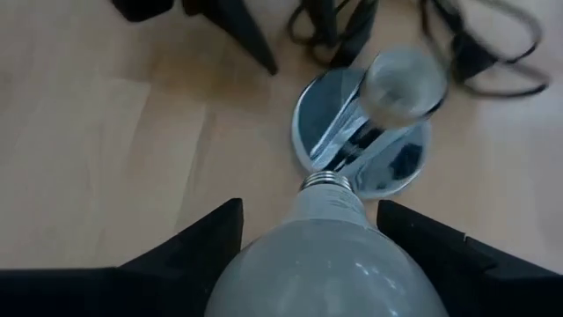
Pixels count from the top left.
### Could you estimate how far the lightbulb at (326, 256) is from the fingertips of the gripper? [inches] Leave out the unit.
1.9

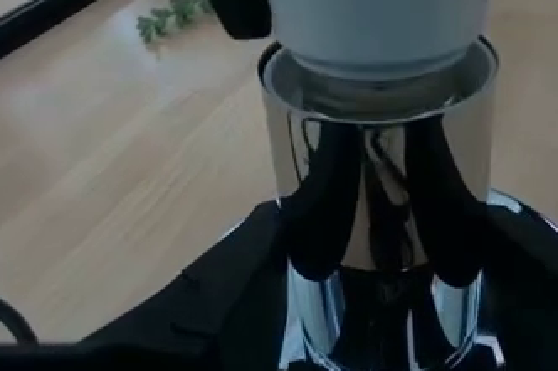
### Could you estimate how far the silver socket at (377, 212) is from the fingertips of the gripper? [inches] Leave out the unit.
1.2

